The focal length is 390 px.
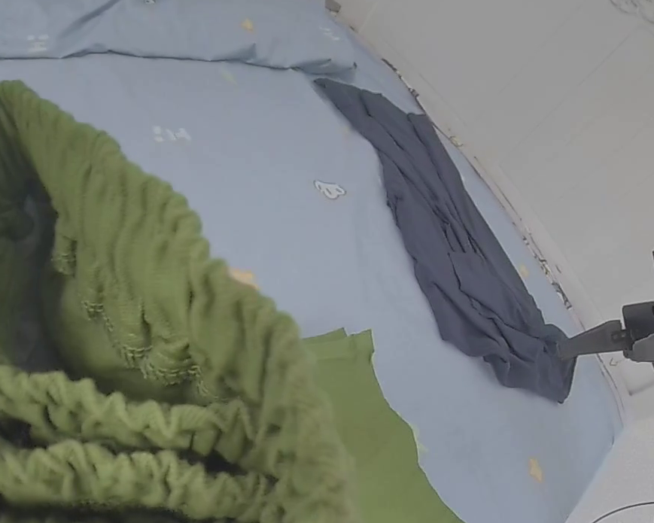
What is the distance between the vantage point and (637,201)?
2.319ft

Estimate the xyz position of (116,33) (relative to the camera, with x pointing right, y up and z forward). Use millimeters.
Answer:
(-318, 381, 551)

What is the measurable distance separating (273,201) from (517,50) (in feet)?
2.563

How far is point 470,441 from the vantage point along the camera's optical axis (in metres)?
0.413

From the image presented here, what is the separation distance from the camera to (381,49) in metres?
1.198

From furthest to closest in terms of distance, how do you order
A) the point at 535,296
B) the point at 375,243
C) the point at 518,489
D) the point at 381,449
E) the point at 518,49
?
the point at 518,49, the point at 535,296, the point at 375,243, the point at 518,489, the point at 381,449

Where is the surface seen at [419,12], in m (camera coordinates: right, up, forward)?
(0.269, 0.729, 1.076)

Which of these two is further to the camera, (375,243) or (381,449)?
(375,243)

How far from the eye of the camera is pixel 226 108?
0.589m

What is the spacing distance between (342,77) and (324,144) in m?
0.295

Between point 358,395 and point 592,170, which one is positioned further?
point 592,170

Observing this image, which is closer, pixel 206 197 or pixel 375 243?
pixel 206 197

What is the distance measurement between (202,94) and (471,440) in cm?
61.5

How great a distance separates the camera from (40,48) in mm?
475

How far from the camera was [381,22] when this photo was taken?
118.4 centimetres

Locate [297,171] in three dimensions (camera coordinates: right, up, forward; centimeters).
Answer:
(-4.0, 12.8, 56.4)

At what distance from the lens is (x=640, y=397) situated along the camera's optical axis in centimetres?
68.0

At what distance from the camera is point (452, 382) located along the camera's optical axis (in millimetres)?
456

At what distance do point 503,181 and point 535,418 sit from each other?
0.617 m

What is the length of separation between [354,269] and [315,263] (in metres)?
0.056

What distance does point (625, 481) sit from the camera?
618 mm

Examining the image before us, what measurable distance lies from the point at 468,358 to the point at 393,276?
0.148 metres

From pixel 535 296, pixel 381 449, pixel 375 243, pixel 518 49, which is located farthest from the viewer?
pixel 518 49
